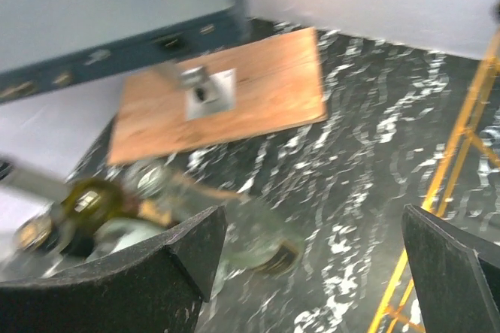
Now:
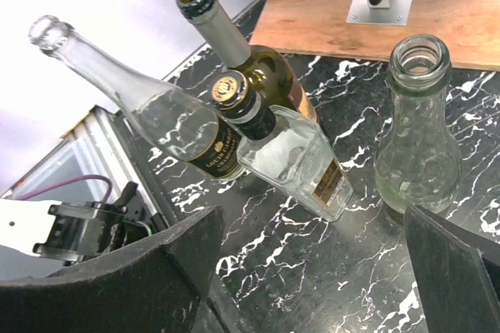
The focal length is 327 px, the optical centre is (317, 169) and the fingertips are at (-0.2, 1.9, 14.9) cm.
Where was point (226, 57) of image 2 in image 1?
[51, 197]
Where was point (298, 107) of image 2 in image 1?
[139, 212]
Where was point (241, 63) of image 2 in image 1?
[67, 196]
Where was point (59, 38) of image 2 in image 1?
out of view
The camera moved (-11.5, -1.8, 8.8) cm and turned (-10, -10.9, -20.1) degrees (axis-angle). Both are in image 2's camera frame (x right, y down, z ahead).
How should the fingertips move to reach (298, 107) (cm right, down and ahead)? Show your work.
Match in image 1: (139, 212)
Lens distortion: small
Corrected for the turn = (139, 212) rotated by (10, 10.9, 20.1) degrees = (217, 106)
Disparity in x = 217 - 298 = -81 px
Pixels from centre = 217 - 317 = -100 px
Depth = (focal length · move right - pixels from centre · move ahead) / disparity = (327 · (-11.5) - (-100) · 8.8) / (-81) = (-3760.5 - (-880)) / (-81) = -2880.5 / (-81) = 35.6 cm
Right of the camera = (x - centre x) · depth / focal length = (298 - 317) · 35.6 / 327 = -2.1 cm
Down from the camera = (y - centre y) · depth / focal length = (107 - 169) · 35.6 / 327 = -6.7 cm
From the fingertips = (right, down, depth) - fingertips = (-2.1, -6.7, 35.6) - (-0.2, 1.9, 14.9) = (-1.9, -8.6, 20.7) cm
Between the fingers? no
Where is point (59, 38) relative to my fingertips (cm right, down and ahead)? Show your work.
Match in image 1: out of view, so can't triangulate
Depth ≈ 26.3 cm
Right of the camera ≈ -21.1 cm
Down from the camera ≈ -10.7 cm
From the fingertips = (right, down, depth) - fingertips = (-21.1, -10.7, 26.3) - (-0.2, 1.9, 14.9) = (-20.9, -12.6, 11.4) cm
Between the fingers? no
